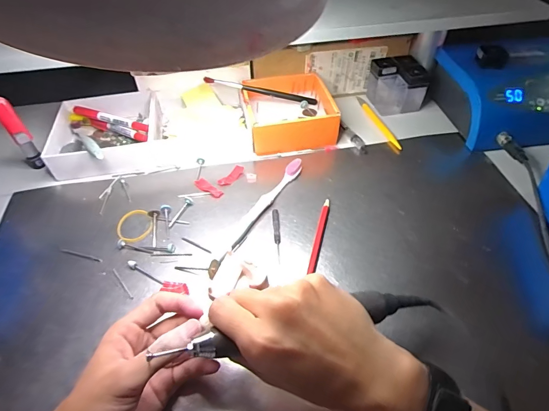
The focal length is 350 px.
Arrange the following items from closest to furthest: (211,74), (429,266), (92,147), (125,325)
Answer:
(125,325)
(429,266)
(92,147)
(211,74)

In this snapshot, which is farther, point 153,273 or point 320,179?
point 320,179

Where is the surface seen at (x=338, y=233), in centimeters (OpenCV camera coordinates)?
(7.2, 3.1, 38.4)

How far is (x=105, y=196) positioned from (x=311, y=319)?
0.34 m

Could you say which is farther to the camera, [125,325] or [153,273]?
[153,273]

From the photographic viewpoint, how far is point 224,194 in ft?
1.41

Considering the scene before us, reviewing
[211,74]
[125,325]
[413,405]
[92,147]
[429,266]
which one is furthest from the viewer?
[211,74]

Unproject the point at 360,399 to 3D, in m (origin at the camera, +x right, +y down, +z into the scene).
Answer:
(0.049, 0.111, 0.199)

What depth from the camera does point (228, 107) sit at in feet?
1.78

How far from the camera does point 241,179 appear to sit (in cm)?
44.9

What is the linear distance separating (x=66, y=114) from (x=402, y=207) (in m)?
0.49

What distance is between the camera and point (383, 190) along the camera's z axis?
43.1 centimetres

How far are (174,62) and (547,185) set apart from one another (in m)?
0.42

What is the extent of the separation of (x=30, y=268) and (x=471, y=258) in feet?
1.56

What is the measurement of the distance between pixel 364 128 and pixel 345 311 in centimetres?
35.3

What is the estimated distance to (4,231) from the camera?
422 mm

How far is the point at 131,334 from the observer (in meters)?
0.26

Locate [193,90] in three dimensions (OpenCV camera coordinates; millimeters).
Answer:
(-127, -180, 542)

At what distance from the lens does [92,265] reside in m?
0.37

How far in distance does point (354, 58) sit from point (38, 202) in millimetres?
490

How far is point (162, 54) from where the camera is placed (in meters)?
0.15

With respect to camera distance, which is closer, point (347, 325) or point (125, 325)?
point (347, 325)

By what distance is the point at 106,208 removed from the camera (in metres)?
0.43
